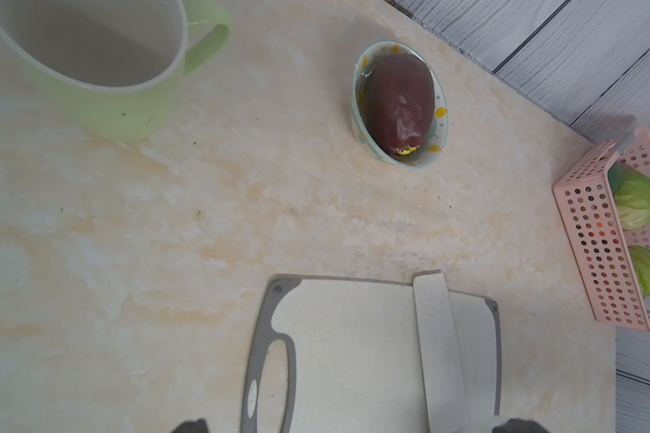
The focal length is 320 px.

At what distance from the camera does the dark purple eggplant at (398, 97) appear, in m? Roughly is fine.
About 0.30 metres
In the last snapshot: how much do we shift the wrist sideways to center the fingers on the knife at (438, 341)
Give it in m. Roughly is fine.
0.11 metres right
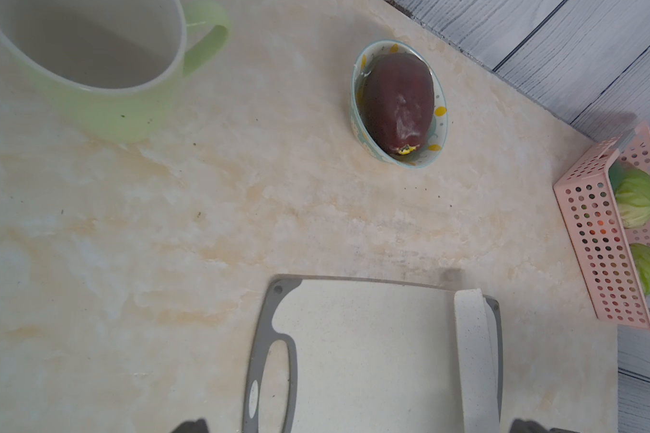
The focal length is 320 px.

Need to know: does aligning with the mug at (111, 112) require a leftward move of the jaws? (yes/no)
Yes
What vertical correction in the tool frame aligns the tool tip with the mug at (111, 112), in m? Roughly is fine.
0.07 metres up
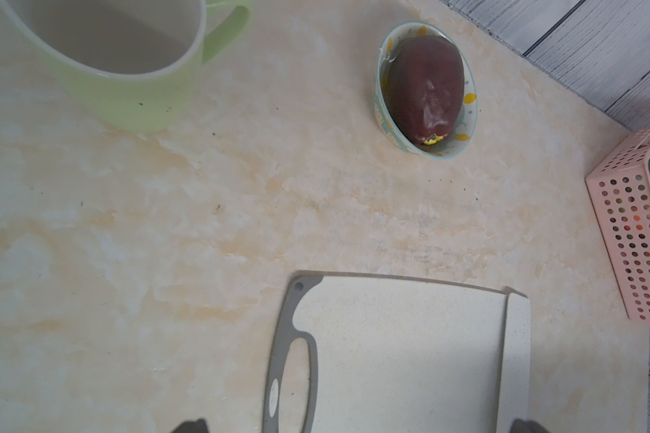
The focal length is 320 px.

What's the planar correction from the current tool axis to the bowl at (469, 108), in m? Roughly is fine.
0.13 metres right, 0.05 metres up
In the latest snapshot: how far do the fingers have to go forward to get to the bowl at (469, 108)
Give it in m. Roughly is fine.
About 0.29 metres
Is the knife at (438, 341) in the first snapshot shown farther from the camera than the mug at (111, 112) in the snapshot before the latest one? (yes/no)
Yes
